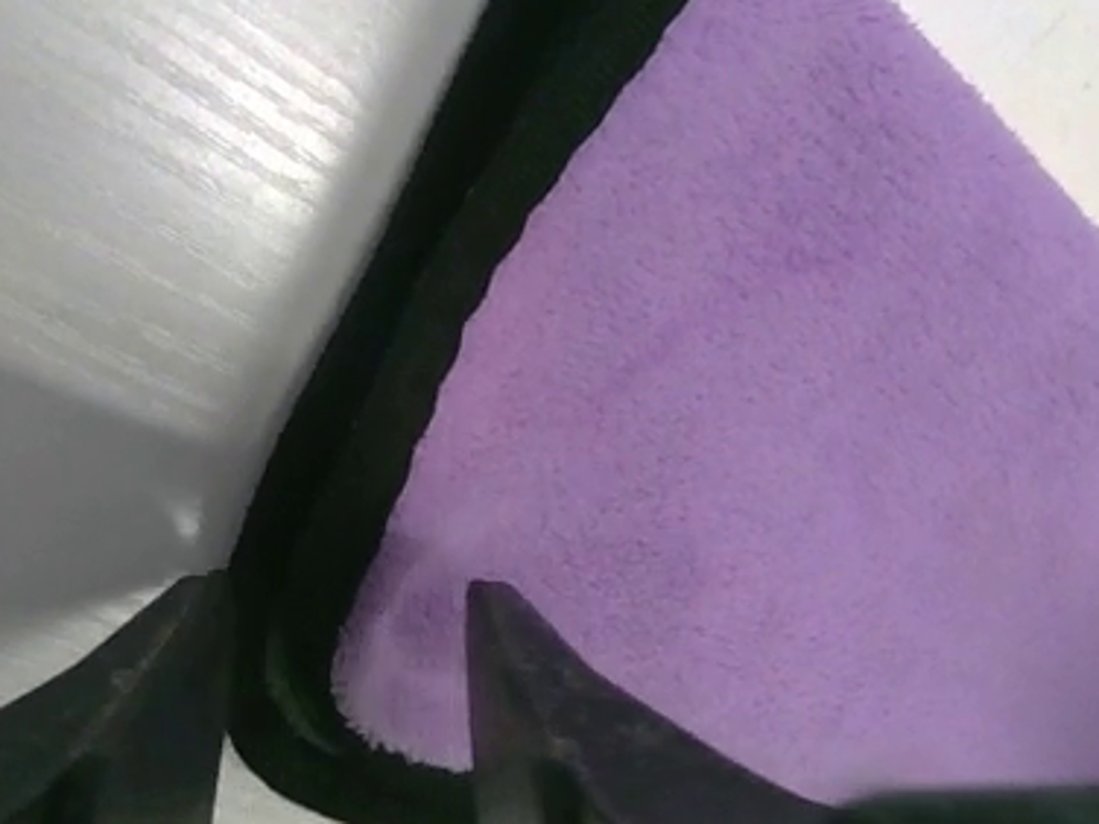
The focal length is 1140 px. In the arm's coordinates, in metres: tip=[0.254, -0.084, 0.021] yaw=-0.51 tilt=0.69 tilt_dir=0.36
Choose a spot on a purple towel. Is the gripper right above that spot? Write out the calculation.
Purple towel: pixel (822, 422)
Where the gripper would land: (327, 566)
Error right in the image ≈ 0.095 m
Error up in the image ≈ 0.003 m
Image right, in the arm's axes = (cos(yaw), sin(yaw)) = (cos(-0.51), sin(-0.51)) = (0.873, -0.488)
Image up, in the arm's axes = (-sin(yaw), cos(yaw)) = (0.488, 0.873)
Move = error right * image right + error up * image up = 0.095 * (0.873, -0.488) + 0.003 * (0.488, 0.873) = (0.084, -0.044) m
Target = tip + move = (0.254, -0.084) + (0.084, -0.044) = (0.338, -0.128) m
Distance to move = sqrt(0.084^2 + (-0.044)^2) = 0.095 m
Lined up (within 0.02 m)? 0.095 >= 0.02, so no
